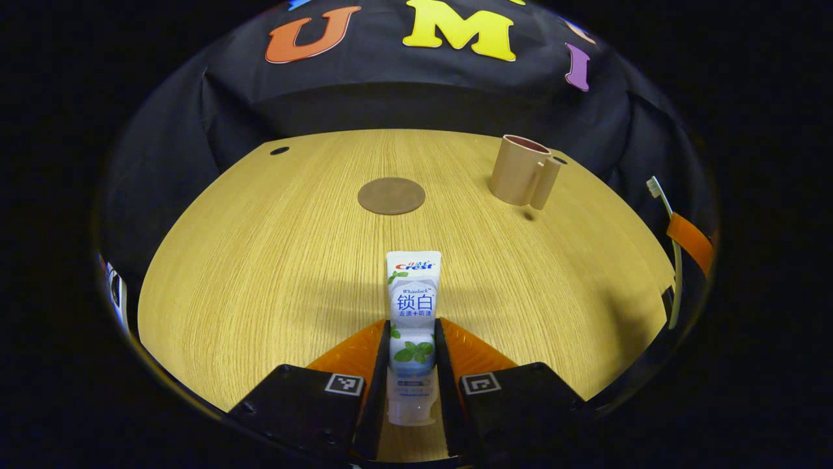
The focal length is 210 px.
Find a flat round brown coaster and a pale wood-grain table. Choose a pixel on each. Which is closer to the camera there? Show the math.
Flat round brown coaster: at (390, 195), depth ≈ 28.4 cm
Pale wood-grain table: at (260, 260), depth ≈ 19.0 cm
Depths: 19.0 < 28.4
Answer: pale wood-grain table
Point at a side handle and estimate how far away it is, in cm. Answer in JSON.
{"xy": [545, 184], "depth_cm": 22.0}
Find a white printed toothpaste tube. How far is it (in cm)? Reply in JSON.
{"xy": [412, 306], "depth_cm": 12.9}
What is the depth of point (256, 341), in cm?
12.5
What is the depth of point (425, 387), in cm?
10.0
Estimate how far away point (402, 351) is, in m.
0.114
